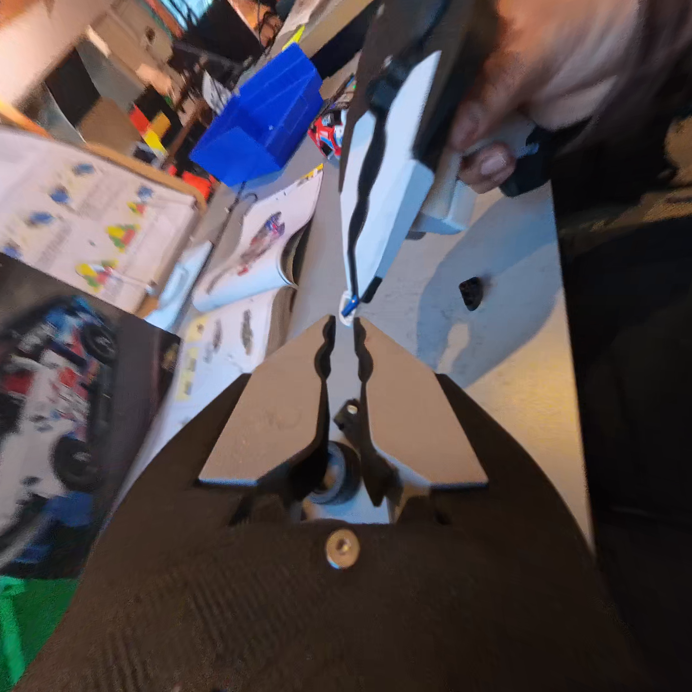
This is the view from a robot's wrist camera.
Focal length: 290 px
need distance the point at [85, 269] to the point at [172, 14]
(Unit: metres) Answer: Estimated: 7.416 m.
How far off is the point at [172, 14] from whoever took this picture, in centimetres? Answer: Approximately 486.9 cm.
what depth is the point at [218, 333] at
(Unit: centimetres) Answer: About 37.6 cm from the camera.
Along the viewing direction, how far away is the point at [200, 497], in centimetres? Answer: The point at [200, 497] sits about 6.1 cm away.
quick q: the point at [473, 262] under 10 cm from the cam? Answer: No
